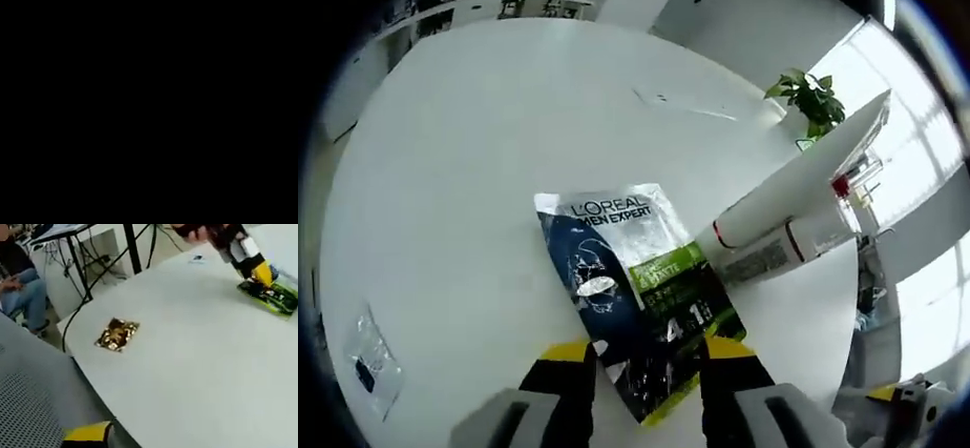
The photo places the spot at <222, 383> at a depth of 22.6 centimetres.
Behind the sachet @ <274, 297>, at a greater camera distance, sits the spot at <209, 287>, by 7.6 centimetres.
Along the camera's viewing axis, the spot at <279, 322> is 27.1 centimetres out.
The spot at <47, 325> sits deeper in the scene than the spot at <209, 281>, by 139.5 centimetres.
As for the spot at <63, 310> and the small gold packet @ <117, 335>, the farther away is the spot at <63, 310>.
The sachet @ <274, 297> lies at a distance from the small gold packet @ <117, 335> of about 28.6 centimetres.
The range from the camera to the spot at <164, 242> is 290.9 centimetres.
